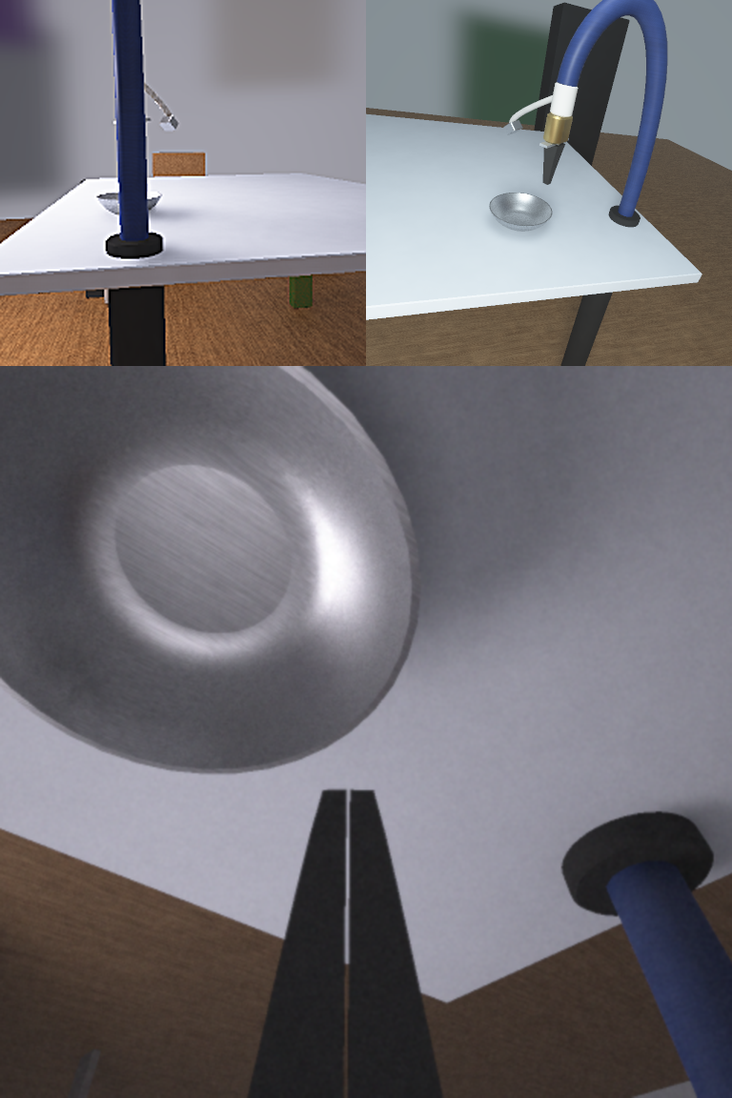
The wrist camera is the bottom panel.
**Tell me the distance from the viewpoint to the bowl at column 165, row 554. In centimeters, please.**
That's 20.3 cm.

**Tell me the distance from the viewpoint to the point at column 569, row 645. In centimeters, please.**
That's 24.2 cm.

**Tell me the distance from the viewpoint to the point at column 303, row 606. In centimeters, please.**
That's 21.8 cm.

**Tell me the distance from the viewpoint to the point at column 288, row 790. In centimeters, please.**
That's 29.7 cm.

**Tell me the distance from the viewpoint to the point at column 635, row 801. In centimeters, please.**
That's 31.6 cm.

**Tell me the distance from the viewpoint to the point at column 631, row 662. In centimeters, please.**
That's 25.0 cm.

